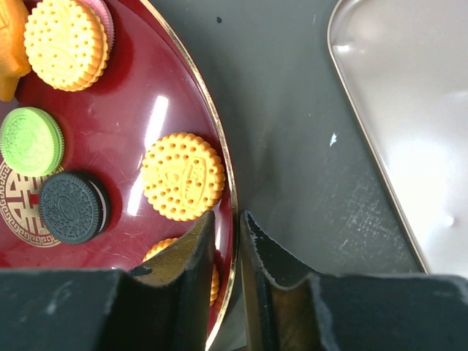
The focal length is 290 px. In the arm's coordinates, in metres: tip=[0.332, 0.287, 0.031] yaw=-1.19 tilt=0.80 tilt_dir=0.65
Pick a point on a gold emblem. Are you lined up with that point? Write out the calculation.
Gold emblem: at (20, 215)
Spot straight below the gripper: (229, 214)
Error right in the picture ≈ -0.157 m
Error up in the picture ≈ -0.013 m
Picture right, in the arm's axes = (cos(yaw), sin(yaw)) = (cos(-1.19), sin(-1.19)) = (0.372, -0.928)
Picture up, in the arm's axes = (-sin(yaw), cos(yaw)) = (0.928, 0.372)
Move = error right * picture right + error up * picture up = -0.157 * (0.372, -0.928) + (-0.013) * (0.928, 0.372) = (-0.070, 0.141) m
Target = tip + move = (0.332, 0.287) + (-0.070, 0.141) = (0.262, 0.428) m
Length of the move = sqrt((-0.070)^2 + 0.141^2) = 0.157 m
Lined up (within 0.02 m)? 0.157 >= 0.02, so no
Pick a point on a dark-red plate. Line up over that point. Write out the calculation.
Dark-red plate: at (150, 95)
Spot straight below the gripper: (229, 214)
Error right in the picture ≈ -0.046 m
Error up in the picture ≈ 0.065 m
Picture right, in the arm's axes = (cos(yaw), sin(yaw)) = (cos(-1.19), sin(-1.19)) = (0.372, -0.928)
Picture up, in the arm's axes = (-sin(yaw), cos(yaw)) = (0.928, 0.372)
Move = error right * picture right + error up * picture up = -0.046 * (0.372, -0.928) + 0.065 * (0.928, 0.372) = (0.043, 0.067) m
Target = tip + move = (0.332, 0.287) + (0.043, 0.067) = (0.375, 0.354) m
Length of the move = sqrt(0.043^2 + 0.067^2) = 0.080 m
Lined up before the move (within 0.02 m)? 0.080 >= 0.02, so no
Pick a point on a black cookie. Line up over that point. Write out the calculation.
Black cookie: at (74, 200)
Spot straight below the gripper: (229, 214)
Error right in the picture ≈ -0.095 m
Error up in the picture ≈ 0.004 m
Picture right, in the arm's axes = (cos(yaw), sin(yaw)) = (cos(-1.19), sin(-1.19)) = (0.372, -0.928)
Picture up, in the arm's axes = (-sin(yaw), cos(yaw)) = (0.928, 0.372)
Move = error right * picture right + error up * picture up = -0.095 * (0.372, -0.928) + 0.004 * (0.928, 0.372) = (-0.032, 0.090) m
Target = tip + move = (0.332, 0.287) + (-0.032, 0.090) = (0.300, 0.377) m
Length of the move = sqrt((-0.032)^2 + 0.090^2) = 0.096 m
Lined up before the move (within 0.02 m)? 0.096 >= 0.02, so no
